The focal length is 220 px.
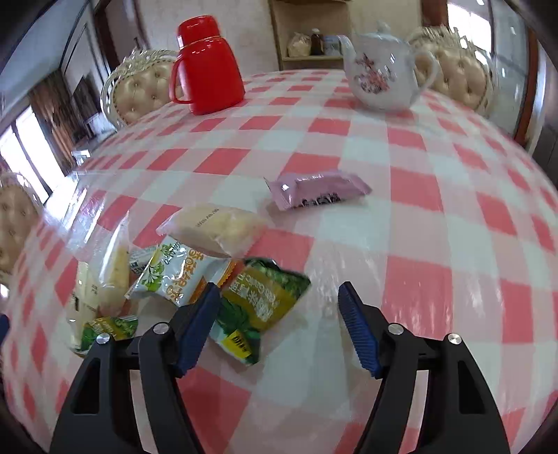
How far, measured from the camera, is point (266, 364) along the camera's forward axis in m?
0.107

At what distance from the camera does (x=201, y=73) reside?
0.329 metres

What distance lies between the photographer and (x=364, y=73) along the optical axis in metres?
0.257

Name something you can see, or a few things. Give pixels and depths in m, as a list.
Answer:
- green-yellow packet (259, 308): 0.110 m
- flowered white teapot (382, 71): 0.237 m
- white-green packet (171, 276): 0.116 m
- pink packet (313, 192): 0.171 m
- red lidded jug (205, 67): 0.322 m

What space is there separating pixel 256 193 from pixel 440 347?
185 mm

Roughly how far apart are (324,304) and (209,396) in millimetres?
92

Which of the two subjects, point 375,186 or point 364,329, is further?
point 375,186

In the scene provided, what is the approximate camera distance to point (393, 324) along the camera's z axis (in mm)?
73

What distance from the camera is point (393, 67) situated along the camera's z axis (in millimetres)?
225

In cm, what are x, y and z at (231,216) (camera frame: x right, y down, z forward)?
(-3.6, -1.2, 15.6)

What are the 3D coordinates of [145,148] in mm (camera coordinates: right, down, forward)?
(-270, -169, 348)

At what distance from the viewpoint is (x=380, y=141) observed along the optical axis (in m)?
0.239

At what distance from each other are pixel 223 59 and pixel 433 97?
544mm

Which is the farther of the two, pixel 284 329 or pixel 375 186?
pixel 375 186

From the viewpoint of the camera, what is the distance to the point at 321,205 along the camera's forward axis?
7.05 inches

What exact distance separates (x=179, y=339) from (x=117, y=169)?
0.402m

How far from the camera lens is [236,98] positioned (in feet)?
1.311

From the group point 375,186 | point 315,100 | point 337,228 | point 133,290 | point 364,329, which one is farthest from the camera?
point 315,100
